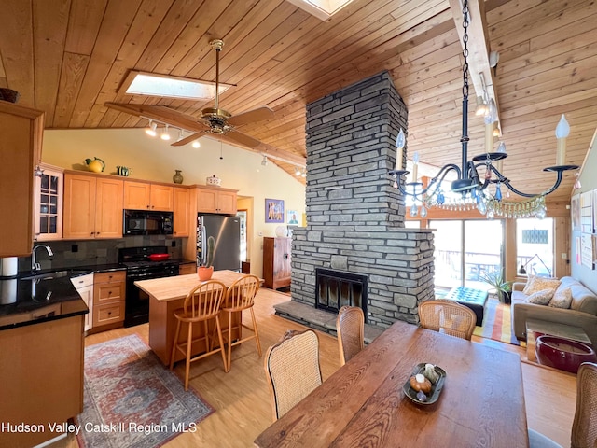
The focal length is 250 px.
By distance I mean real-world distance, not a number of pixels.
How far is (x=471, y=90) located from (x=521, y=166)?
281cm

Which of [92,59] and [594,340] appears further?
[594,340]

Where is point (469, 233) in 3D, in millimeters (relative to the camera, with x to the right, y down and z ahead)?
(4786, 274, 6965)

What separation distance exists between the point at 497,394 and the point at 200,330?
8.76 ft

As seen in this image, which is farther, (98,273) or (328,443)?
(98,273)

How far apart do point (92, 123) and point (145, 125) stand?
759 mm

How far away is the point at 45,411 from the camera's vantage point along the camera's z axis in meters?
1.67

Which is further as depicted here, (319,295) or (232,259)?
(232,259)

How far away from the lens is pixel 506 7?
2.07 m

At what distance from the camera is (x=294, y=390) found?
131 centimetres

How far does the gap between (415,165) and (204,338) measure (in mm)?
2718

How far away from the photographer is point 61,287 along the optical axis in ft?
7.65

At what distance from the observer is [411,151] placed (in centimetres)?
473

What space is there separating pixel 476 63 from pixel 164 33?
8.50 ft

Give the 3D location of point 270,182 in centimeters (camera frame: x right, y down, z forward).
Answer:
(-73, -111, 665)

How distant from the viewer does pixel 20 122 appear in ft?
5.30

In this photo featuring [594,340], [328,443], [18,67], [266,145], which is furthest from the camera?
[266,145]

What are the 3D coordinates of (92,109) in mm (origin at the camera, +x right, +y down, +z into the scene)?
(-2584, -1435, 3129)

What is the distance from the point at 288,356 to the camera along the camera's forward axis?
133 centimetres

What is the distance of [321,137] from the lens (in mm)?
3799

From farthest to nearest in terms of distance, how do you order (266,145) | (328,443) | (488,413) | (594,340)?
(266,145)
(594,340)
(488,413)
(328,443)

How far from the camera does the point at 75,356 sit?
5.86 feet

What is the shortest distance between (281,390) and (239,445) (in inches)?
35.7
